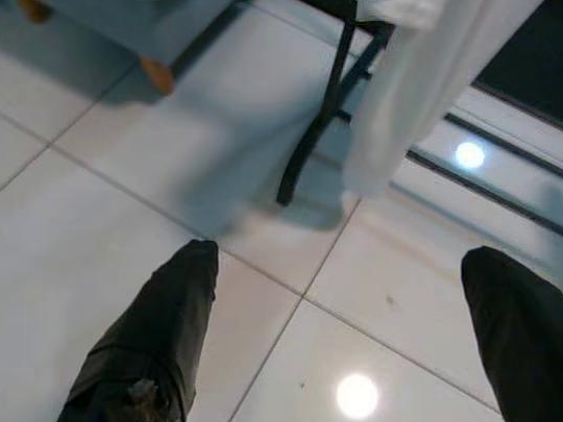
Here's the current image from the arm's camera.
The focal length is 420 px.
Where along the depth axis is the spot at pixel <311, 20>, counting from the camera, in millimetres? 1014mm
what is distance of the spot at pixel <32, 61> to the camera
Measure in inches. 36.0in
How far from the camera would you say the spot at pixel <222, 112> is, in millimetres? 888mm
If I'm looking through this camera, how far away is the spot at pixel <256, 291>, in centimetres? 71.3cm
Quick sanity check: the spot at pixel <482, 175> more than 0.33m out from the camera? yep
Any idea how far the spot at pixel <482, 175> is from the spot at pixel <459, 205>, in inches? 3.5in
